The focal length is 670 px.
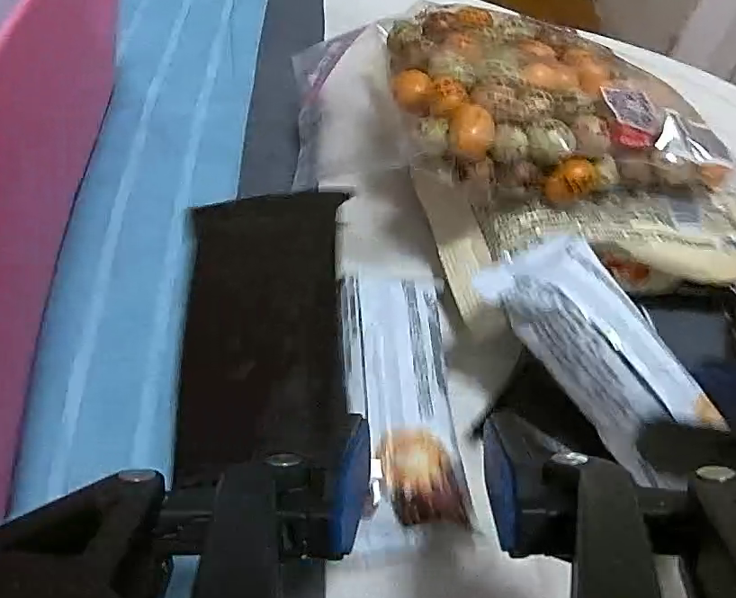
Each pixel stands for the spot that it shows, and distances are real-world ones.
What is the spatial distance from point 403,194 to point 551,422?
0.111 m

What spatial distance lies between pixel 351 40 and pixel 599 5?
147.1 cm

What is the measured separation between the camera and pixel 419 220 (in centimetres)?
25.8

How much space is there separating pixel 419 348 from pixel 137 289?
3.79 inches

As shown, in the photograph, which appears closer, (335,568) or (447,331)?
(335,568)

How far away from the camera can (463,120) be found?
20.3 cm

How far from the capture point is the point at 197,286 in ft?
0.669

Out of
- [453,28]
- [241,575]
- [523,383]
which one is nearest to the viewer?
[241,575]

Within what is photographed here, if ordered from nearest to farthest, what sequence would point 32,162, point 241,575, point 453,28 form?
point 241,575
point 32,162
point 453,28

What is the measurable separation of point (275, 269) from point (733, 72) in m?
1.275

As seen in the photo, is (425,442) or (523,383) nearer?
(425,442)

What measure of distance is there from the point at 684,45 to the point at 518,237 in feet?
3.788

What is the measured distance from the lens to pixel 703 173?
23.0 centimetres

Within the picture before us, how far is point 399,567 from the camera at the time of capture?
175mm

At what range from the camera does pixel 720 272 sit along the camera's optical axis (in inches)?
9.56

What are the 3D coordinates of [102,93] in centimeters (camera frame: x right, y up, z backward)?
(-10.8, 8.2, -24.7)

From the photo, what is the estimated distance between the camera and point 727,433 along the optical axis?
0.142 m

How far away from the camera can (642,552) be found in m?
0.073

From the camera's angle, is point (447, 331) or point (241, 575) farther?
point (447, 331)

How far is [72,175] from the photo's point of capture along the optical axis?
0.720 ft

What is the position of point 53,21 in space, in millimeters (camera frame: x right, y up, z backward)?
(-87, 74, -157)

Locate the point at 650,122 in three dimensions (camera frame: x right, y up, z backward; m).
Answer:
(0.103, 0.065, -0.225)

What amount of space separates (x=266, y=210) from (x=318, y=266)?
1.31 inches
